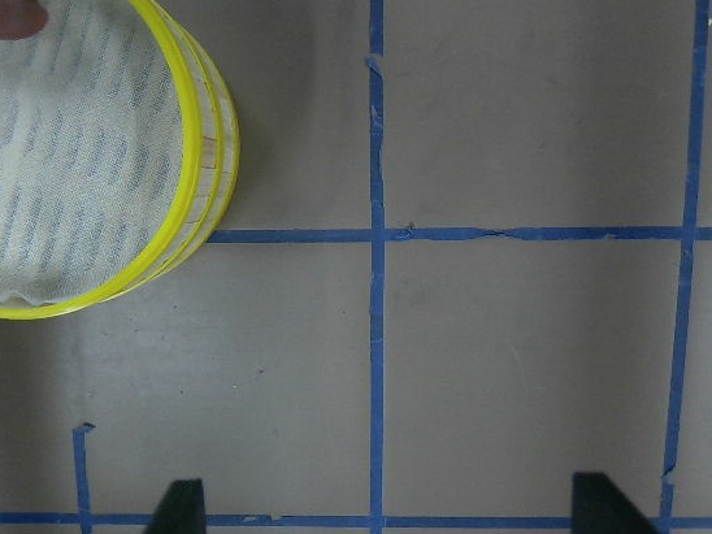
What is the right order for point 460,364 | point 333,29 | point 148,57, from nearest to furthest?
point 148,57, point 333,29, point 460,364

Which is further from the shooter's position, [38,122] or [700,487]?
[700,487]

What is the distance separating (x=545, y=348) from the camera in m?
0.476

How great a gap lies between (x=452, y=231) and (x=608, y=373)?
0.547 feet

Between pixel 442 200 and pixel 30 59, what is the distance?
11.50 inches

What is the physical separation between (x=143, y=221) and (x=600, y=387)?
1.193 feet

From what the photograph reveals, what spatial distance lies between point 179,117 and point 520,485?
1.250ft

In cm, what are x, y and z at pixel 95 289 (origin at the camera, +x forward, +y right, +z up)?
(34.8, -15.2, -1.3)

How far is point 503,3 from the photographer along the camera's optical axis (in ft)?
1.448

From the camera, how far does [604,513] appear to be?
0.129 metres

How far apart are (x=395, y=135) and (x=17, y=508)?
43.9 centimetres

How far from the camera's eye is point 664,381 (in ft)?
1.572

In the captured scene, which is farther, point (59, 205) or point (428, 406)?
point (428, 406)

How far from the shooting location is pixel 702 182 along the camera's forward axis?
458 millimetres

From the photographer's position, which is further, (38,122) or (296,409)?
(296,409)

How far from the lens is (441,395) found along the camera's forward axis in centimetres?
48.2

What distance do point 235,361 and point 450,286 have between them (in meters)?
0.179

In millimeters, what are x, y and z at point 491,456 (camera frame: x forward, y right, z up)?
(488, 109, -153)

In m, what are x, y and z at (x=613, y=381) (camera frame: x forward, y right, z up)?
(0.479, 0.202, -0.090)

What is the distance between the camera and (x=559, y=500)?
0.493 metres

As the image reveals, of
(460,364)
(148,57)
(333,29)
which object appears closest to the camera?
(148,57)

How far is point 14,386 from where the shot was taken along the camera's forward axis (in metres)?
0.484

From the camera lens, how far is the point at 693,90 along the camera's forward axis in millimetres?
449
